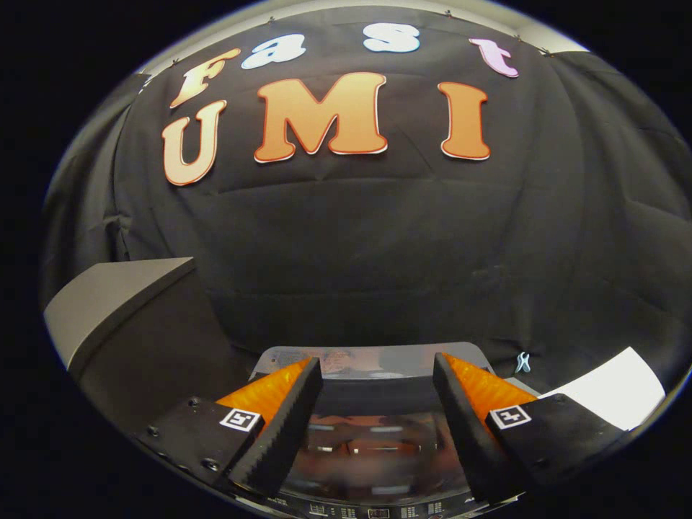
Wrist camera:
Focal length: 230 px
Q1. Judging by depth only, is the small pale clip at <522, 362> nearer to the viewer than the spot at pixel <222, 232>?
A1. No

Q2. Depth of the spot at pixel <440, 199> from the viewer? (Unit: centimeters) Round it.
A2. 62

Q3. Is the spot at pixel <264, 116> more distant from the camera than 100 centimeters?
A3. No

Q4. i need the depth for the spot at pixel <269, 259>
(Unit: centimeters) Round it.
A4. 72

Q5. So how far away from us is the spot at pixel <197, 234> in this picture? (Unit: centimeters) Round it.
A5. 70

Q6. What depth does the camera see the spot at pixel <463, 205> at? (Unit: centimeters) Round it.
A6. 62

